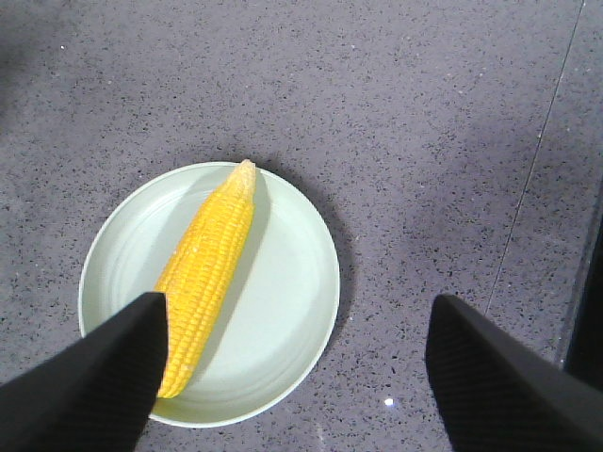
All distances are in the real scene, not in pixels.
1. The spot at pixel <26, 237> to the spot at pixel <180, 327>, how far?
around 18.0 cm
2. The spot at pixel <338, 60> — depth?
around 43.6 cm
3. Measure the spot at pixel <83, 52> to the spot at pixel <453, 401>, straight line.
around 49.1 cm
